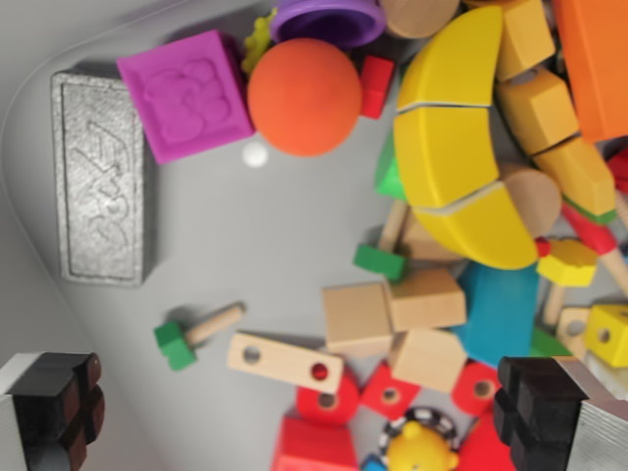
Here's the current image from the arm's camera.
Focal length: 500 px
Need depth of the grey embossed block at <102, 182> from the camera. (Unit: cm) Somewhere near 29 cm.
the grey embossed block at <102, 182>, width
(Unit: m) Looks like 0.05 m.
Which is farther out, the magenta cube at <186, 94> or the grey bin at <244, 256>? the grey bin
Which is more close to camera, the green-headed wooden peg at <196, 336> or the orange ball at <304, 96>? Going with the orange ball.
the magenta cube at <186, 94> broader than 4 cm Yes.
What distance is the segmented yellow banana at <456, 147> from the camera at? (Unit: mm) 247 mm or so.
